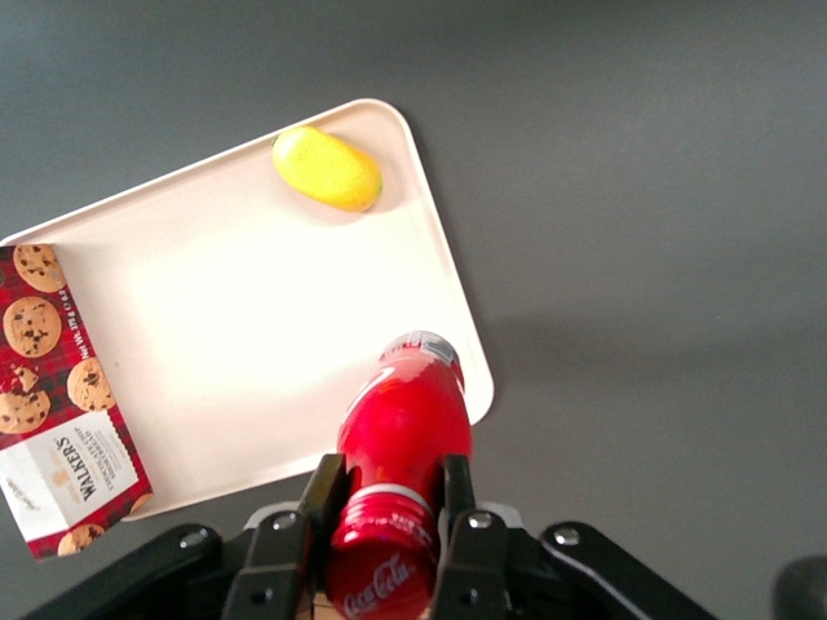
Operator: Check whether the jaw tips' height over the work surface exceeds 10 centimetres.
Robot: Yes.
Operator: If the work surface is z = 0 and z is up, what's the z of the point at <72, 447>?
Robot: Approx. 4.8 centimetres.
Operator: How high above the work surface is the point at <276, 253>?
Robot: Approx. 0.0 centimetres.
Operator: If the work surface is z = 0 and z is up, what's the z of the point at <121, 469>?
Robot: Approx. 2.2 centimetres.
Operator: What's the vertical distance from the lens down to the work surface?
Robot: Approx. 39.3 centimetres.
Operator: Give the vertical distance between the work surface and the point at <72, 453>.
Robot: Approx. 5.0 centimetres.
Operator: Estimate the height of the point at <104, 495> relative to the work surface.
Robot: Approx. 4.3 centimetres.
